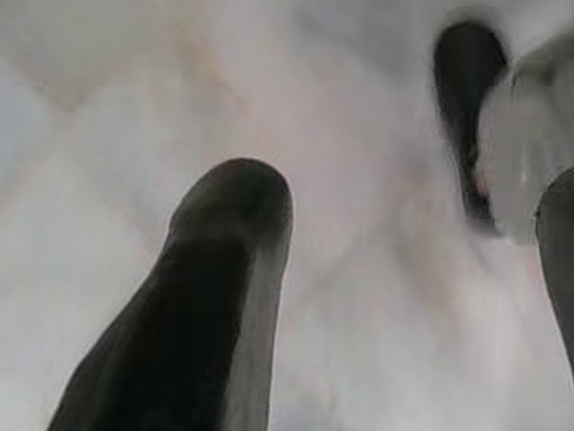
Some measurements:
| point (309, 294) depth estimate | 0.600 metres |
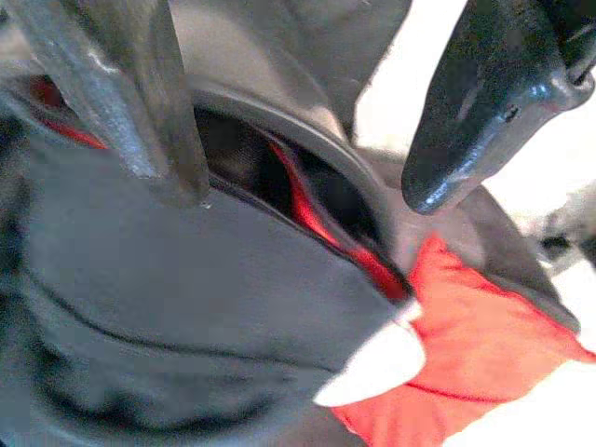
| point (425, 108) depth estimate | 0.084 metres |
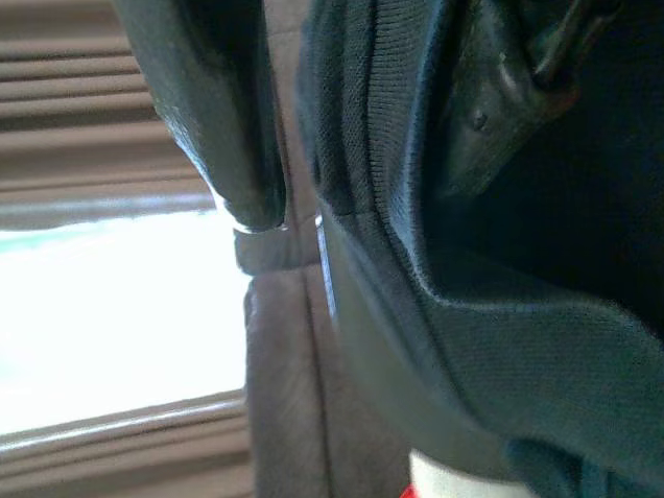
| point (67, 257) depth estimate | 1.133 metres |
